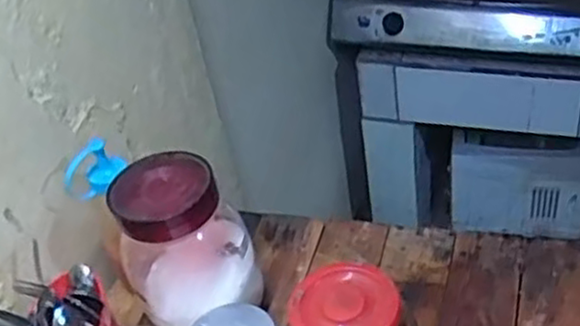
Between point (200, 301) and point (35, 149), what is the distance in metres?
0.232

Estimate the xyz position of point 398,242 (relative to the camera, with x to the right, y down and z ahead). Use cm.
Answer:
(13.7, 10.1, 88.0)

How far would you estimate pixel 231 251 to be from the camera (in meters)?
0.776

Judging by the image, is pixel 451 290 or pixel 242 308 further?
pixel 451 290

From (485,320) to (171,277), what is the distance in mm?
347

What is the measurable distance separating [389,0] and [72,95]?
84.5cm

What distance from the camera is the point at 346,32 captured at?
1571 millimetres

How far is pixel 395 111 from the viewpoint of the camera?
161.8 cm

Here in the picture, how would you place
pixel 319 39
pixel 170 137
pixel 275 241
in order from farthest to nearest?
pixel 319 39 → pixel 170 137 → pixel 275 241

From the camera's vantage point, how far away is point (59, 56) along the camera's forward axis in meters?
0.827

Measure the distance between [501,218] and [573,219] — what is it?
7.44 inches

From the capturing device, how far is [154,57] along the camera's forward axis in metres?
1.001

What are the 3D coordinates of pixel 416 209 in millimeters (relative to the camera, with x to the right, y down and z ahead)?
(333, 123, 1837)

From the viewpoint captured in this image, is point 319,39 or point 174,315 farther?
point 319,39

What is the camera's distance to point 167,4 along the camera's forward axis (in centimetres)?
102.4

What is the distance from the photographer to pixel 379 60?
1.556m

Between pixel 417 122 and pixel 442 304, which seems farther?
pixel 417 122

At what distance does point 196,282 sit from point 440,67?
0.908 meters

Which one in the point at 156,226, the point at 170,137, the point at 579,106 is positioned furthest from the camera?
the point at 579,106

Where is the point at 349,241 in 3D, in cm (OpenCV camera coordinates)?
(7.5, 9.9, 89.4)

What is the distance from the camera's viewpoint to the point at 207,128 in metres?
1.129

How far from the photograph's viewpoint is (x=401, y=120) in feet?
5.360

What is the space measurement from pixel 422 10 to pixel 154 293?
958 mm
